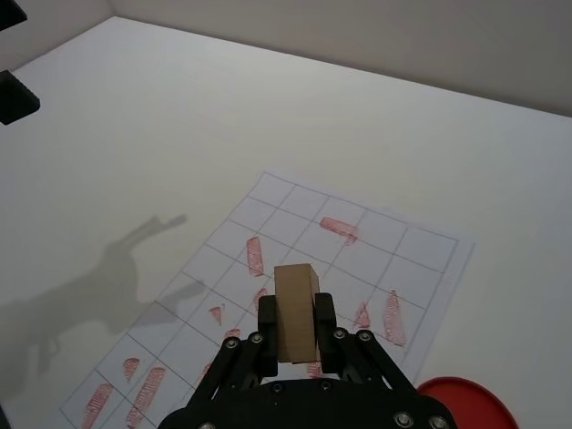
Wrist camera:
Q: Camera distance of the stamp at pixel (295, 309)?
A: Roughly 167 millimeters from the viewpoint.
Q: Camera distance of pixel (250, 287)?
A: Roughly 295 millimeters from the viewpoint.
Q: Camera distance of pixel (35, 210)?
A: Roughly 403 millimeters from the viewpoint.
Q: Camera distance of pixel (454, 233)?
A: Roughly 286 millimeters from the viewpoint.
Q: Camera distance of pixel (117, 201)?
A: Roughly 389 millimeters from the viewpoint.
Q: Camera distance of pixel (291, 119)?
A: Roughly 410 millimeters from the viewpoint.
